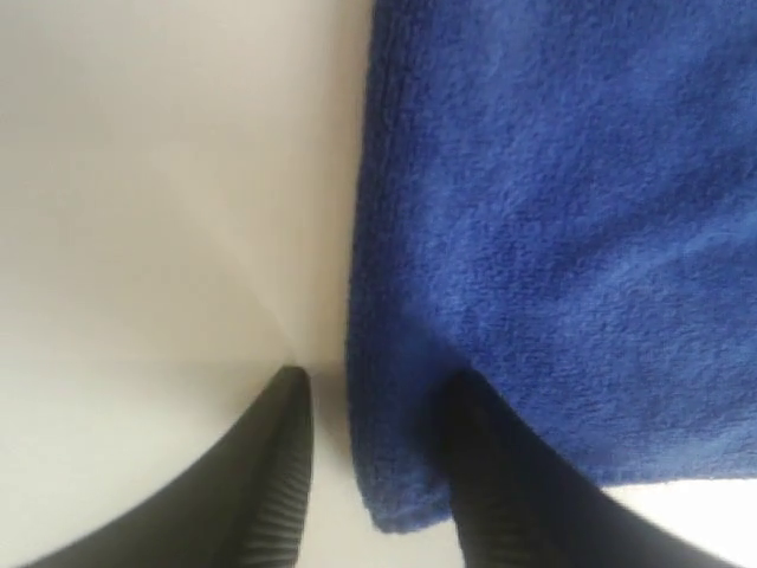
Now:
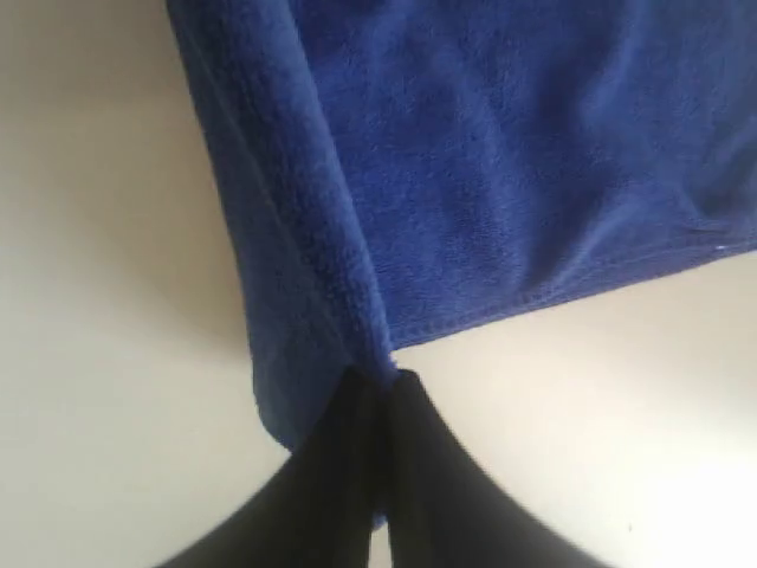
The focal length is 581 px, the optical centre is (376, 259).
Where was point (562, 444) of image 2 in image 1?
[725, 525]
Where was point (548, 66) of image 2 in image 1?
out of view
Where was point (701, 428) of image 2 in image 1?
out of view
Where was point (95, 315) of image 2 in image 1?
[34, 148]
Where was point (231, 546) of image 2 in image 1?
on the gripper
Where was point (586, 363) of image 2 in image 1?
out of view
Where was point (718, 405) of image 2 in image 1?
out of view
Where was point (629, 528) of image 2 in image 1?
out of view
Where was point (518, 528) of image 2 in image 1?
on the gripper
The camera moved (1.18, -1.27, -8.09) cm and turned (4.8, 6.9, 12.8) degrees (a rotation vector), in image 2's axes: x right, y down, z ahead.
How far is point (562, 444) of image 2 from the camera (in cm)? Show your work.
In image 1: (725, 525)
Lens distortion: small
Without the rotation = (725, 525) rotated by (-4.8, -6.9, -12.8) degrees = (699, 490)
Shift in x = 699 - 562 = 137 px
Pixels from centre = 699 - 376 = 323 px
Depth = (focal length * move right - pixels from centre * move ahead) / shift = (581 * 1.18 - 323 * (-8.09)) / 137 = (685.58 - (-2613.07)) / 137 = 3298.65 / 137 = 24.1 cm
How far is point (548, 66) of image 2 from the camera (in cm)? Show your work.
In image 1: out of view, so can't triangulate
Estimated depth: about 20.0 cm
